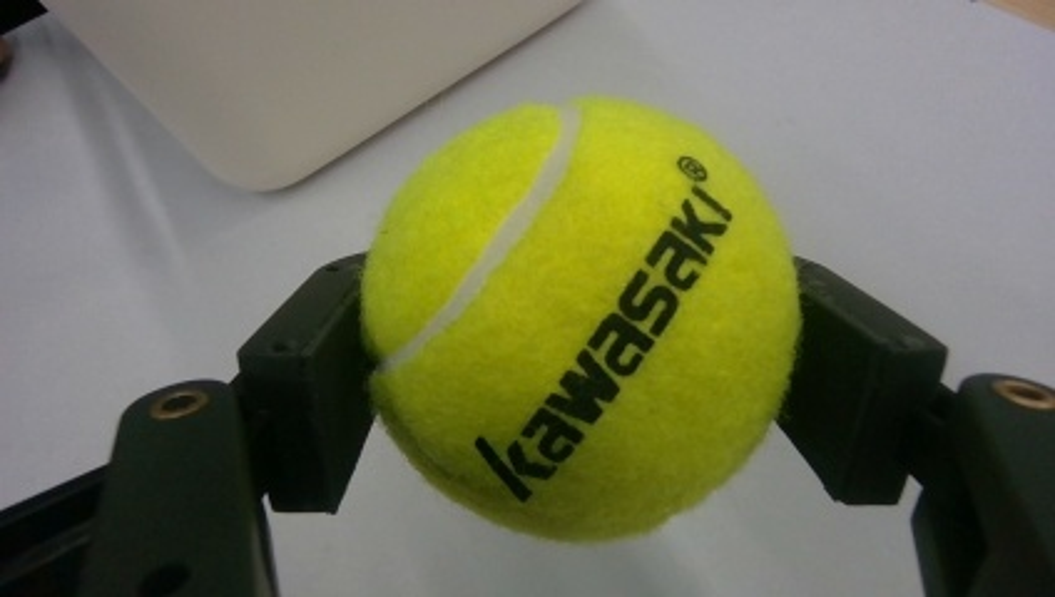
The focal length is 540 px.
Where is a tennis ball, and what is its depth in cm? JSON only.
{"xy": [580, 294], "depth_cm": 6.7}
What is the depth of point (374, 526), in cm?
18.7
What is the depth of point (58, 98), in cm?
33.7
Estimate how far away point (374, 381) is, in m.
0.08
